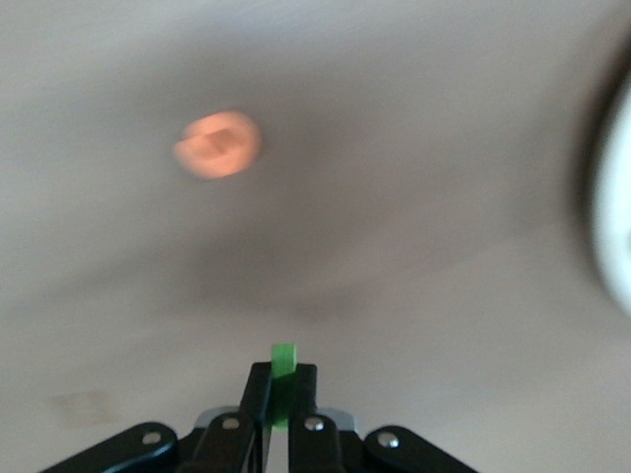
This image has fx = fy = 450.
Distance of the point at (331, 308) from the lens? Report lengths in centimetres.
about 22.8cm
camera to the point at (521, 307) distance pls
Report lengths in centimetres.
about 23.9cm
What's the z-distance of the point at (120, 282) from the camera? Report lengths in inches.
about 8.3in
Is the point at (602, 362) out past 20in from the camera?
no
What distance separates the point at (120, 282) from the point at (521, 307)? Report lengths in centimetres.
about 20.5cm
